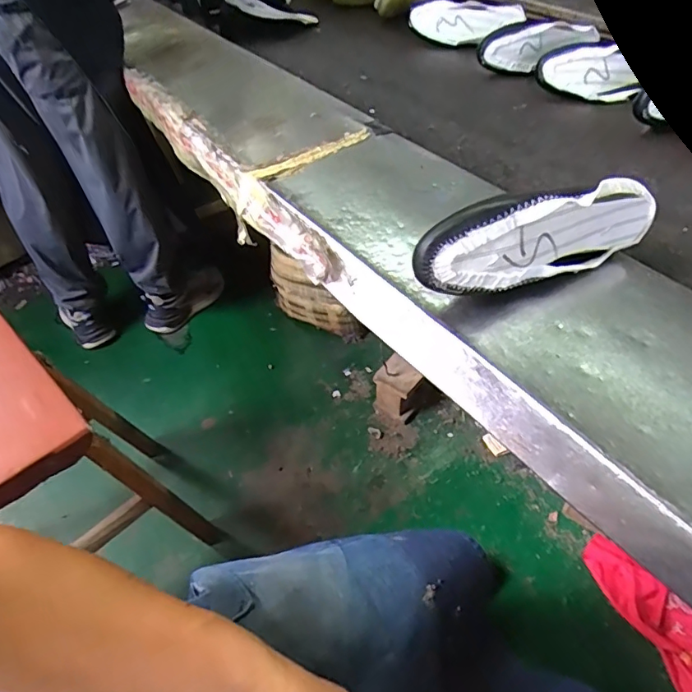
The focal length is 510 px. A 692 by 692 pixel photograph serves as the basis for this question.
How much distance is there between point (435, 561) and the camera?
19.56 inches

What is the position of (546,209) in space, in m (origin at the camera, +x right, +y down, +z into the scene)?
(0.172, -0.117, 0.434)

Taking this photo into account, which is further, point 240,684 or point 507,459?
point 507,459

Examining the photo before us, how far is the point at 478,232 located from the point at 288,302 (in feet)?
3.392

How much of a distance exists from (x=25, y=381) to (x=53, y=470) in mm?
129

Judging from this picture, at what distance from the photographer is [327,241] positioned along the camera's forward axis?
56.9cm

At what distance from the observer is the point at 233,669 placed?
31.9 centimetres

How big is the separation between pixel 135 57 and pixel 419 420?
1.089 m

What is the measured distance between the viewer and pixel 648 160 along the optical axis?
2.446ft

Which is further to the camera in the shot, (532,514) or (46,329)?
(46,329)

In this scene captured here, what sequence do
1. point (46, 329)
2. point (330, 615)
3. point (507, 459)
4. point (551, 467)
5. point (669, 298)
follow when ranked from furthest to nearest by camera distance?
1. point (46, 329)
2. point (507, 459)
3. point (669, 298)
4. point (330, 615)
5. point (551, 467)

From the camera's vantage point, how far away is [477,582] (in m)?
0.510

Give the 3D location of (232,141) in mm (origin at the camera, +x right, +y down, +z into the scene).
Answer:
(-171, -306, 760)

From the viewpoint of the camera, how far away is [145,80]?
96.1 centimetres

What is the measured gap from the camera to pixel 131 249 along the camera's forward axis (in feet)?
4.118

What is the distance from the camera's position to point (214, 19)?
1.358m

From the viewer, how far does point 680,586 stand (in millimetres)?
337

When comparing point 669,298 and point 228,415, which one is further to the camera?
point 228,415

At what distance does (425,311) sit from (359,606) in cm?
27.0

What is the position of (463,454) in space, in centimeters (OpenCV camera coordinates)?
(26.9, 24.7, 115.6)

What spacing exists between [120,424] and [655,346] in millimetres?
951

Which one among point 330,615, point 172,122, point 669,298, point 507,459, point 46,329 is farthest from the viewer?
point 46,329

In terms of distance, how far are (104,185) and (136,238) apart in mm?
146
